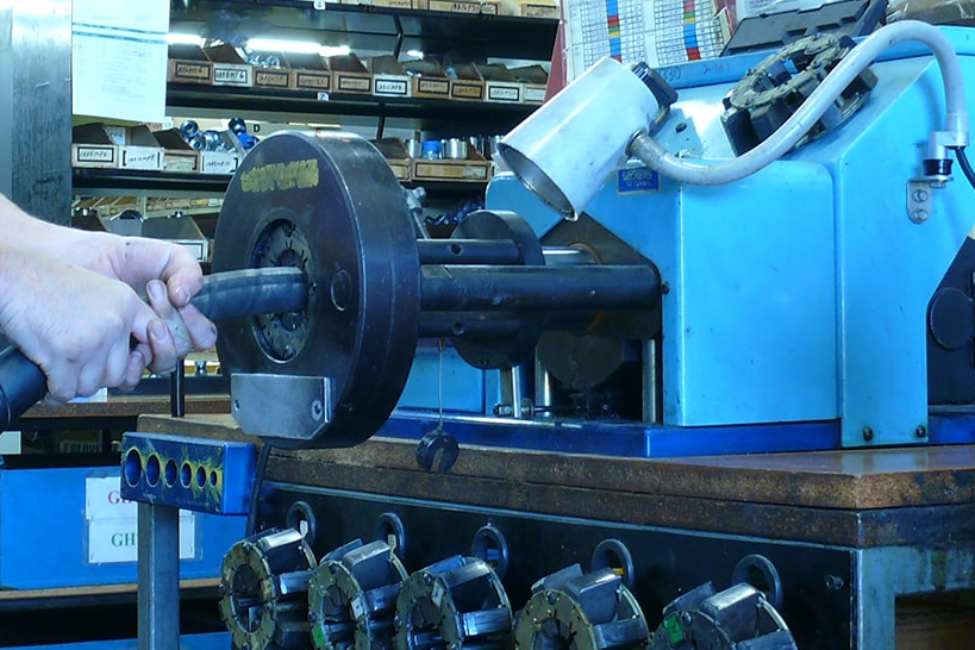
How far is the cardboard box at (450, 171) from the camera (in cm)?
525.0
